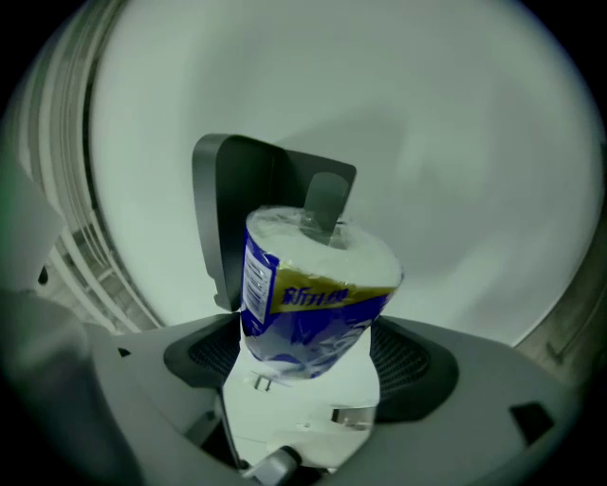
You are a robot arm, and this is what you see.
What distance separates the spot at pixel (429, 193) from the camera (mm)? Write numbers in words. Answer: one hundred ten millimetres
What distance separates the spot at pixel (392, 196) from the spot at pixel (305, 184) (mm)? Write numbers in words. Answer: eighty-seven millimetres
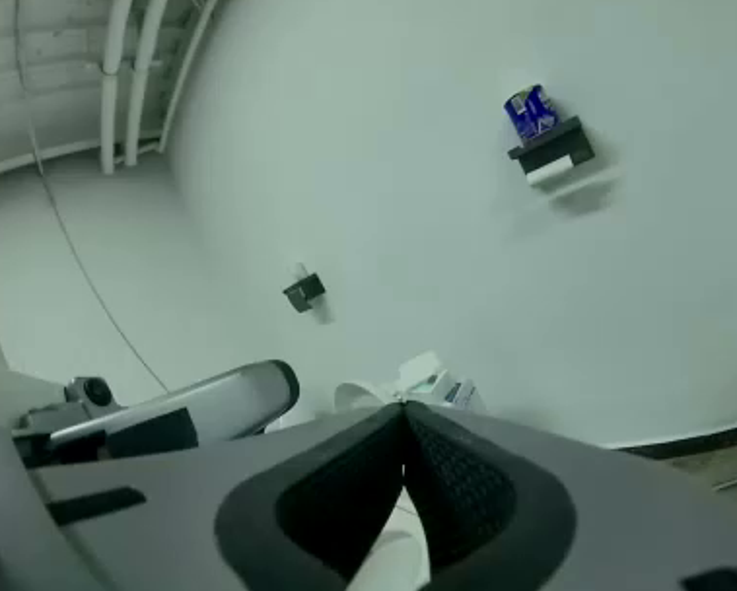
What distance separates the spot at pixel (405, 135) from the camera (mm)? Write numbers in words. Answer: seven hundred seventy-five millimetres
What distance separates the spot at pixel (376, 249) from the spot at pixel (650, 218) (mm)? Write numbers in words. Answer: eight hundred thirty millimetres
